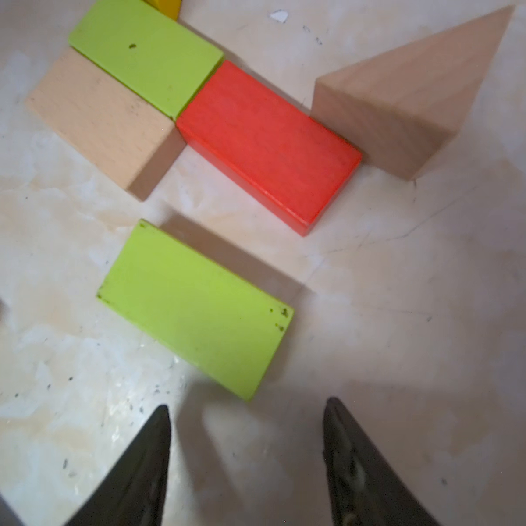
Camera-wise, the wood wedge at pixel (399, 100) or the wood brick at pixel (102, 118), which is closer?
The wood wedge.
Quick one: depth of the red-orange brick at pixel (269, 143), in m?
Roughly 0.099 metres.
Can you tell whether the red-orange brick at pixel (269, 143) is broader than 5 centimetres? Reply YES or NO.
NO
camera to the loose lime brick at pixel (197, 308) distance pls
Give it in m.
Its depth is about 0.095 metres.
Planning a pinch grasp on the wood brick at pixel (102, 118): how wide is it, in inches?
Close to 1.1 inches.
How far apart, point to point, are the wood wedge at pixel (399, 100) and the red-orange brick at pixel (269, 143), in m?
The distance is about 0.039 metres.
